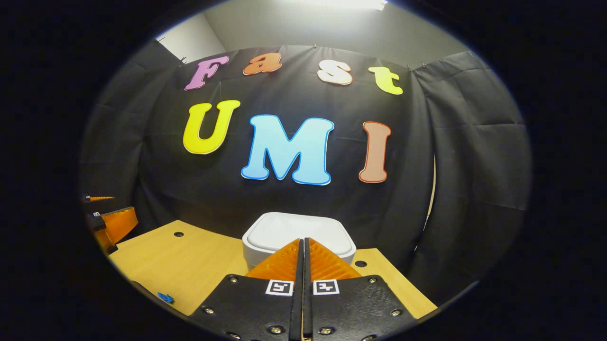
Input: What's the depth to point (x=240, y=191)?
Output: around 57.5 centimeters
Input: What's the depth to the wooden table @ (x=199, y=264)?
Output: around 32.2 centimeters
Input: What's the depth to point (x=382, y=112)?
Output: around 58.5 centimeters
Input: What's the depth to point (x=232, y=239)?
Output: around 57.9 centimeters
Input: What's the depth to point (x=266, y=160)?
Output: around 55.7 centimeters
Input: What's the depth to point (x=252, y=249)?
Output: around 19.6 centimeters
